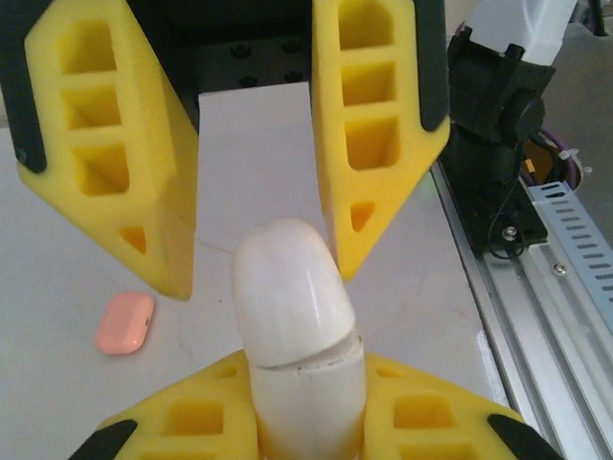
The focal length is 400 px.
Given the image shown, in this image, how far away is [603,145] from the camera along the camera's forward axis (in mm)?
437

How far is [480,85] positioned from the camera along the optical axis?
316 millimetres

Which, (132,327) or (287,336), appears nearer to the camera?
(287,336)

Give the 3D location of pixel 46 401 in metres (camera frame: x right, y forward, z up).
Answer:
(-0.227, 0.343, -0.150)

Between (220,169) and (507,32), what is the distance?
0.341 m

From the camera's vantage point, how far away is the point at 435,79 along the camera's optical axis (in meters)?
0.078

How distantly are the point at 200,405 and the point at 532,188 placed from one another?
1.417ft

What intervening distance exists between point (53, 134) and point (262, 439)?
0.068m

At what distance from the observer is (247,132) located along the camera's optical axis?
0.545 meters

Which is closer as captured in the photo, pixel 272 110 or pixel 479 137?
pixel 479 137

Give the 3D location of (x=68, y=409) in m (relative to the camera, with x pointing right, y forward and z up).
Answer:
(-0.203, 0.335, -0.153)

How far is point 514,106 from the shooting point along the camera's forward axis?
0.311 metres

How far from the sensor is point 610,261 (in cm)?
34.7

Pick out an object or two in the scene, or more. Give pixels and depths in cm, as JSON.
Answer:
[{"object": "white charging case", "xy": [292, 320], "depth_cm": 6.1}, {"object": "counter", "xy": [45, 280], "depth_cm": 43.0}]

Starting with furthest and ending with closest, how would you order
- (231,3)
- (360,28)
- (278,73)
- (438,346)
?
(438,346) → (278,73) → (231,3) → (360,28)

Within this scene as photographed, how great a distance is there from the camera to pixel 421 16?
76mm

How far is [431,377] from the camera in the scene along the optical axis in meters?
0.075

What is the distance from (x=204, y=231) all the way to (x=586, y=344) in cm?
36.9
